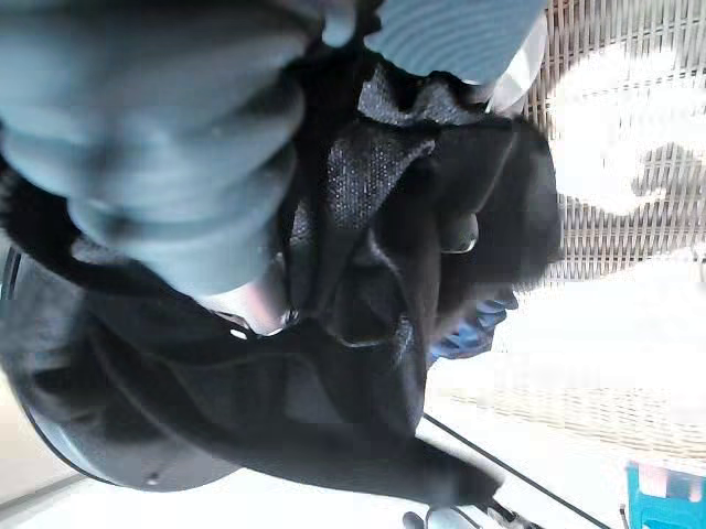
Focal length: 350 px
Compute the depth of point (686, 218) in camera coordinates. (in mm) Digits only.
267
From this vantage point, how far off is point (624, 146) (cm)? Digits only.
26.2
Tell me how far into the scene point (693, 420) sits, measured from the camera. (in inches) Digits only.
14.0
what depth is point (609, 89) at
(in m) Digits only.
0.250
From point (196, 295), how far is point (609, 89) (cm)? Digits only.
32.0
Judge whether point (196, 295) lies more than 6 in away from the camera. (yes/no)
No
